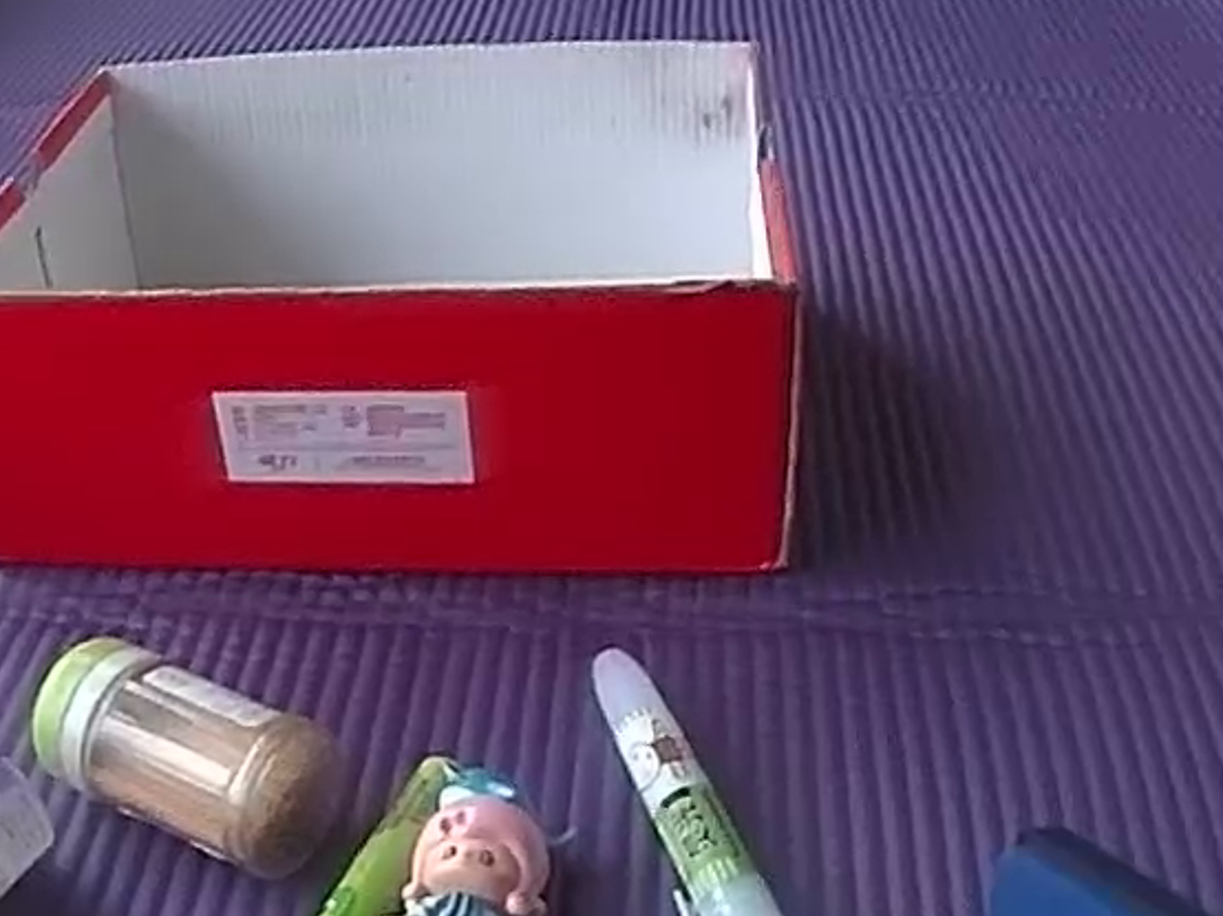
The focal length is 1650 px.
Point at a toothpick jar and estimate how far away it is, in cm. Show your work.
Pixel: (193, 760)
Edge pixels: (37, 692), (339, 821)
Size in the image = √((339 - 37)² + (821 - 692)²) = 328 px
Physical size ≈ 9.1 cm
Depth = focal length × physical size / size in the image = 1650 × 9.1 / 328 = 45.8 cm
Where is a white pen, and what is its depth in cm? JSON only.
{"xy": [700, 859], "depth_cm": 40.8}
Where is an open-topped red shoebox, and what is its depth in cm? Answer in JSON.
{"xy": [358, 429], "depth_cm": 51.0}
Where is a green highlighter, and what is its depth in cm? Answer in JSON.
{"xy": [369, 903], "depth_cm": 40.9}
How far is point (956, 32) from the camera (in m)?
0.94
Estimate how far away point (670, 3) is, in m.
1.01
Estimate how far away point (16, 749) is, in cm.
48.5
